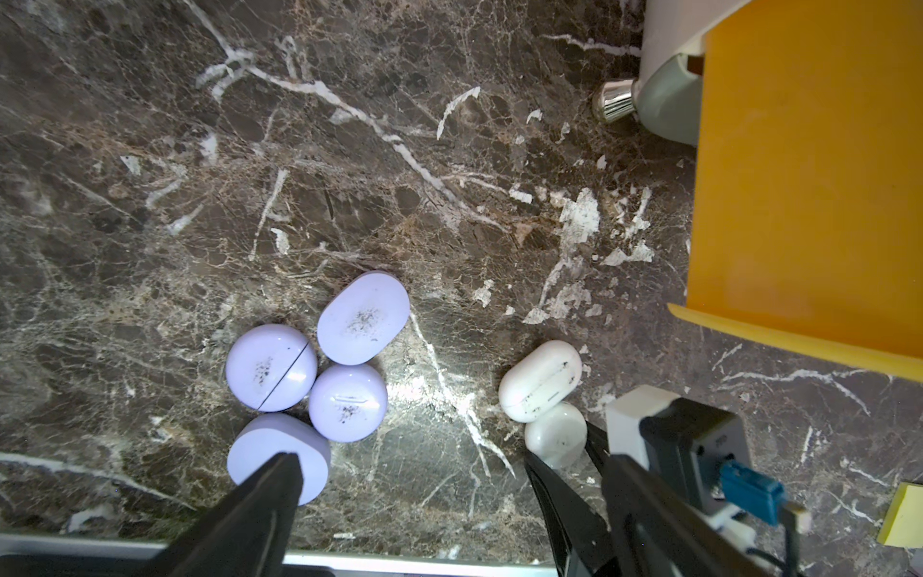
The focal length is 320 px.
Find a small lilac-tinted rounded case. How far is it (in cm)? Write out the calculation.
Position in the image: (347, 403)
Edge pixels: (308, 403), (387, 403)
Apparent span = 387 - 308 = 79 px
Actual span ≈ 4.7 cm
Depth = focal length · actual span / apparent span = 320 · 4.7 / 79 = 19.0 cm
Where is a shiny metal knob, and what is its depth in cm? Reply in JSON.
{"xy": [613, 99], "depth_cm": 21.1}
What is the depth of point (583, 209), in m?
0.240
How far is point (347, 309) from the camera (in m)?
0.187
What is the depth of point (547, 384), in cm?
22.8
